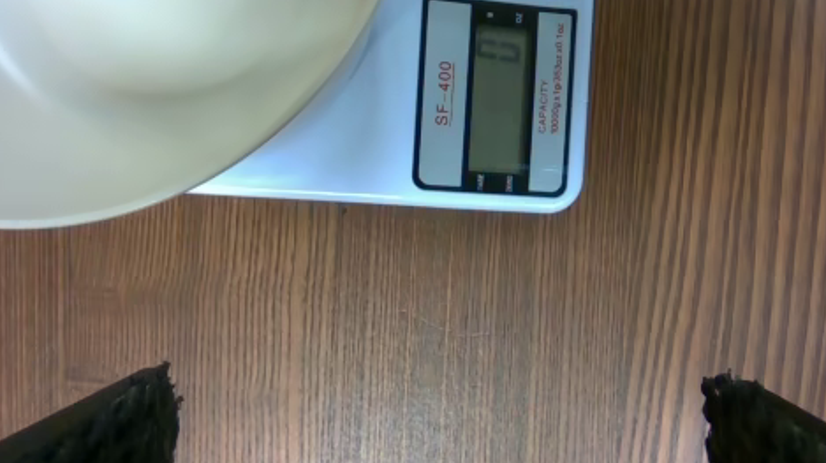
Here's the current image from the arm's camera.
### Moving the white bowl located at (131, 16) the least distance sideways to touch a side border, which border, right or left, would it touch?
A. left
B. right
A

### Is a left pan the correct fix for the white bowl located at (131, 16) being off-centre?
A. yes
B. no
A

